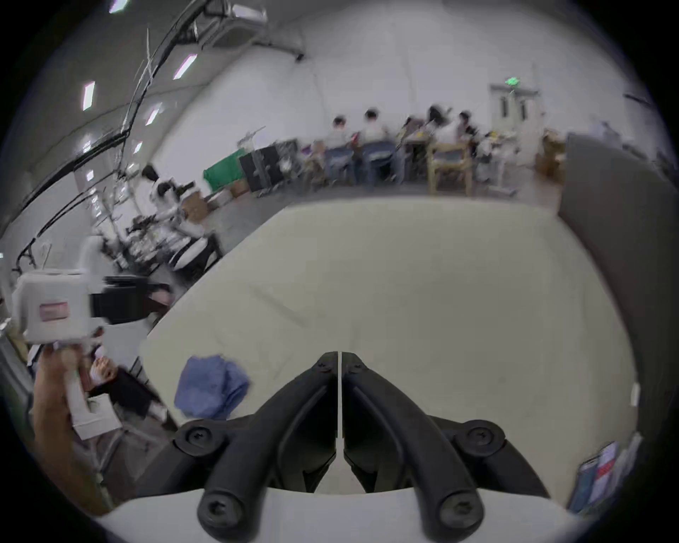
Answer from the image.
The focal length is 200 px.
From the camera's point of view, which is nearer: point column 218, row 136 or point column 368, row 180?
point column 368, row 180
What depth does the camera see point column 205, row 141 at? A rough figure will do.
6.3 metres
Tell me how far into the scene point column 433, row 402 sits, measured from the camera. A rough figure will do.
0.3 metres
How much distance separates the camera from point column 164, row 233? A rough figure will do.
2.3 metres
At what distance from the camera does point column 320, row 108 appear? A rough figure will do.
4.6 metres
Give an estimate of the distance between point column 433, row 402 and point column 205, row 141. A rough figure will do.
10.3 metres
